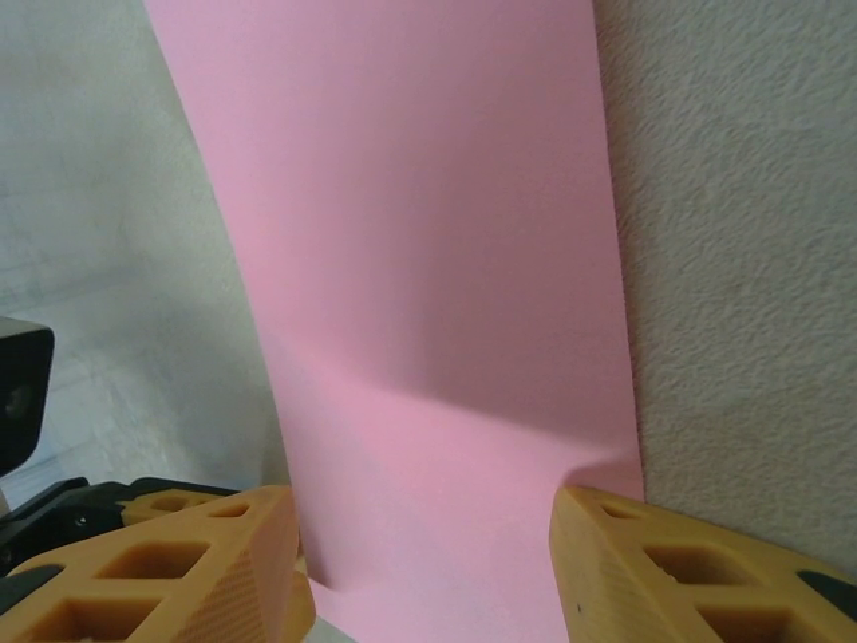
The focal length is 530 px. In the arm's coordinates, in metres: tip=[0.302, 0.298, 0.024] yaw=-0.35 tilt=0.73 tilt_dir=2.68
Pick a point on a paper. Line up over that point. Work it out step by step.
Paper: pixel (429, 268)
Spot straight below the gripper: (478, 469)
Offset right in the picture ~ -0.012 m
Offset up in the picture ~ 0.038 m
Picture right, in the arm's axes = (cos(yaw), sin(yaw)) = (cos(-0.35), sin(-0.35)) = (0.939, -0.343)
Picture up, in the arm's axes = (-sin(yaw), cos(yaw)) = (0.343, 0.939)
Move = offset right * picture right + offset up * picture up = -0.012 * (0.939, -0.343) + 0.038 * (0.343, 0.939) = (0.002, 0.040) m
Target = tip + move = (0.302, 0.298) + (0.002, 0.040) = (0.304, 0.338) m
Distance to move = sqrt(0.002**2 + 0.040**2) = 0.040 m
Lined up to begin with (within 0.02 m)? 0.040 >= 0.02, so no
